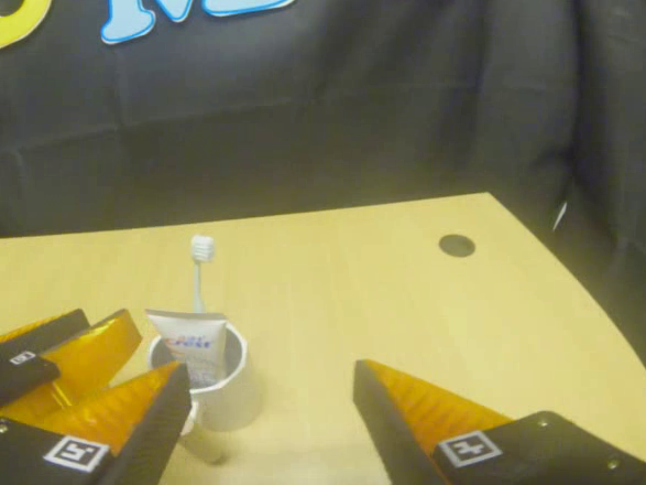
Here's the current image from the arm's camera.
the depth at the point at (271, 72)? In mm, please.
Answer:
486 mm.
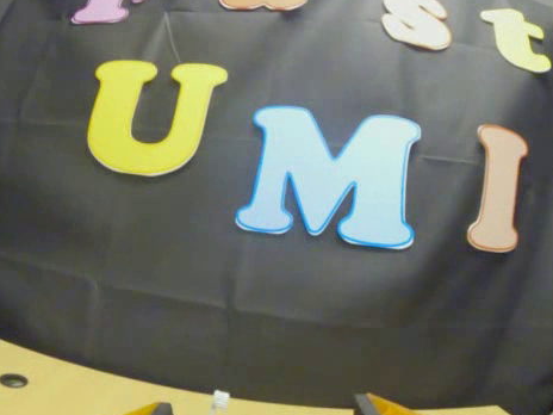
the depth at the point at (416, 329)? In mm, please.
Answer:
842 mm.
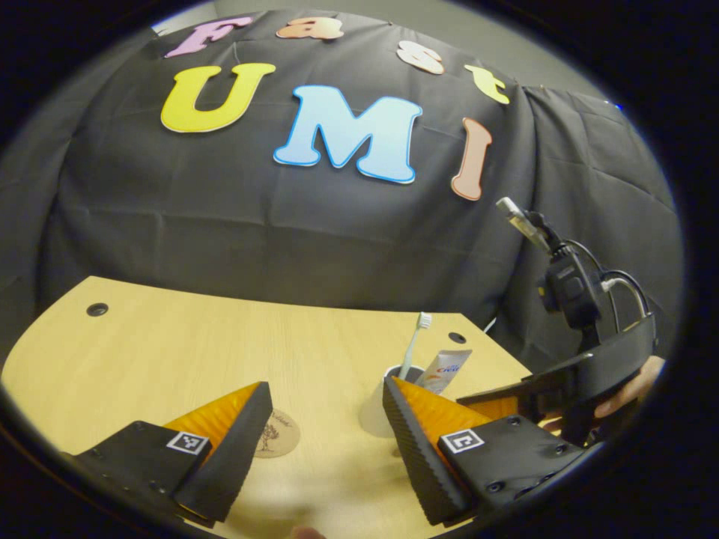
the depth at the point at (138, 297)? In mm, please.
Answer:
373 mm.
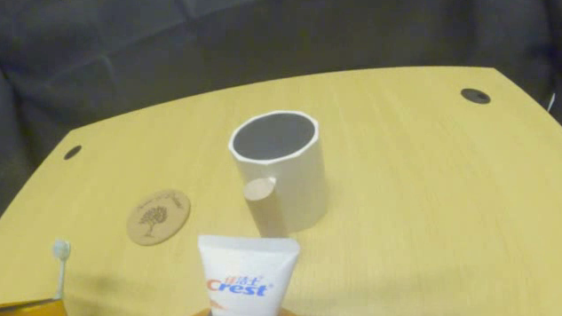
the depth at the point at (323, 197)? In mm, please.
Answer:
258 mm.
